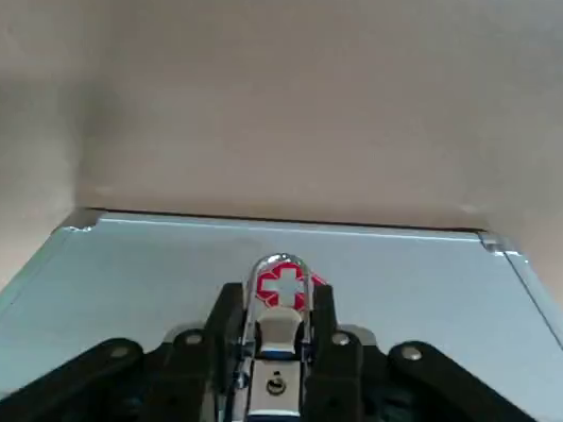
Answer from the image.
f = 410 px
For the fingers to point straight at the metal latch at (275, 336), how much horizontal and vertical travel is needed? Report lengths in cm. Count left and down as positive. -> +0.1, +0.6
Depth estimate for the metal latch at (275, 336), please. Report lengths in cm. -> 14.6
